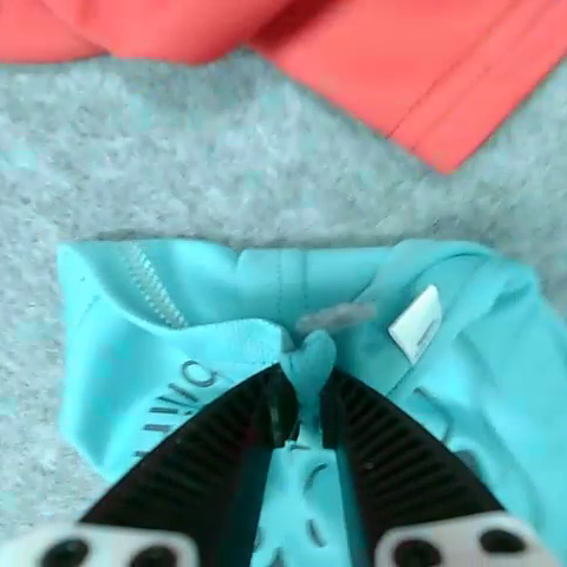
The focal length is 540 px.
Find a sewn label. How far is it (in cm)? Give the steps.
Location: (415, 320)
Opposite edges: (399, 347), (441, 305)
Size in the image = √((441 − 399)² + (347 − 305)²) = 59 px
Real size ≈ 1.6 cm
Distance = focal length × real size ÷ size in the image = 540 × 1.6 ÷ 59 = 14.6 cm
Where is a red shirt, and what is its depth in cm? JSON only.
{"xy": [434, 71], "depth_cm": 13.1}
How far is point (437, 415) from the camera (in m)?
0.153
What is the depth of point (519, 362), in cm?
15.2
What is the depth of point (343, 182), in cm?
15.4
